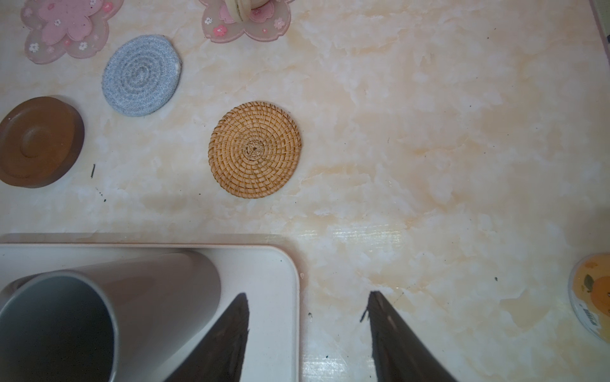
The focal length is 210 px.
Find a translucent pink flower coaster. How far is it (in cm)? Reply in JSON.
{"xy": [267, 24], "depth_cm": 28.1}
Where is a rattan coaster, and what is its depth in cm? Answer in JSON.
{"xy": [255, 142], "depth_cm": 24.6}
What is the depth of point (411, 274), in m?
0.21
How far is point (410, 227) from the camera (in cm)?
22.1
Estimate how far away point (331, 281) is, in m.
0.22
